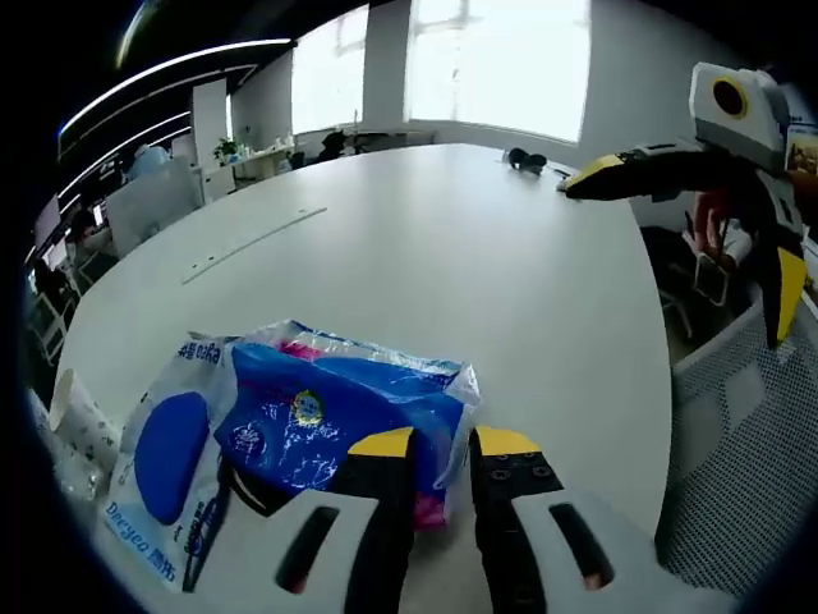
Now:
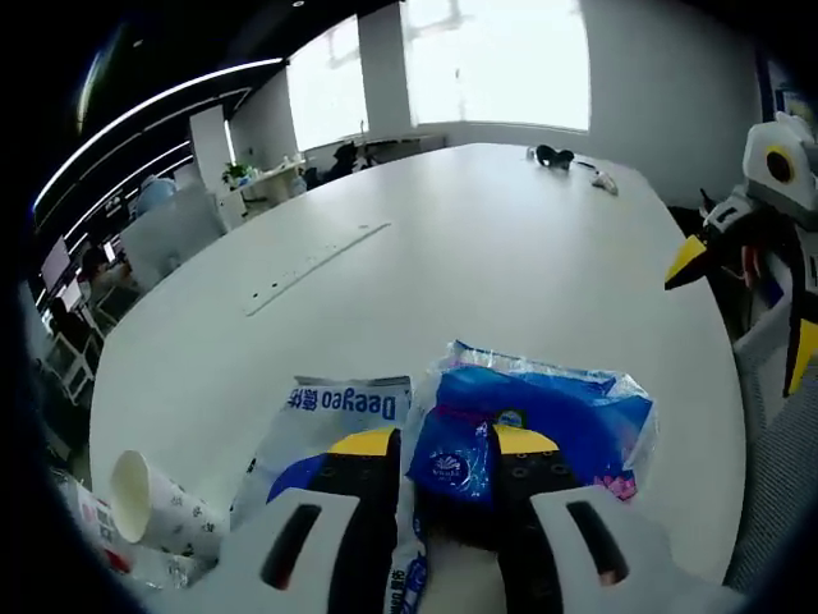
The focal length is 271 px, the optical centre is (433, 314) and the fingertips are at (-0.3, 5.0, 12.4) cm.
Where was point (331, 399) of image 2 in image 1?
[201, 351]
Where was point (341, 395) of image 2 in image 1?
[207, 348]
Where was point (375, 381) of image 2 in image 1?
[227, 338]
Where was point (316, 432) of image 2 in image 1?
[188, 377]
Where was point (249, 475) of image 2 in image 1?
[141, 404]
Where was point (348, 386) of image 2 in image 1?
[212, 341]
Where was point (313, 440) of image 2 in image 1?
[184, 382]
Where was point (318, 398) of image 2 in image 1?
[195, 350]
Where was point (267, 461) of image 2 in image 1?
[154, 395]
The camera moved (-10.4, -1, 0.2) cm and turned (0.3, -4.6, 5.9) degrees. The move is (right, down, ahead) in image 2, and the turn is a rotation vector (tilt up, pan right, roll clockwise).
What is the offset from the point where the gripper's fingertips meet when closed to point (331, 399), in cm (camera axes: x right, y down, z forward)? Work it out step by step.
Same point in image 1: (201, 351)
Lens distortion: too large to triangulate
Estimated depth ≈ 17.6 cm
Right of the camera ≈ -7.2 cm
Down from the camera ≈ 6.0 cm
Offset = (right, down, depth) - fingertips = (-7.2, 6.0, 17.6) - (-0.3, 5.0, 12.4) = (-6.9, 1.0, 5.2) cm
Between the fingers? no
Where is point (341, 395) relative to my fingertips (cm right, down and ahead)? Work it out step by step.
Same point in image 1: (207, 348)
Lens distortion: too large to triangulate
Estimated depth ≈ 17.6 cm
Right of the camera ≈ -6.4 cm
Down from the camera ≈ 5.7 cm
Offset = (right, down, depth) - fingertips = (-6.4, 5.7, 17.6) - (-0.3, 5.0, 12.4) = (-6.1, 0.7, 5.2) cm
Between the fingers? no
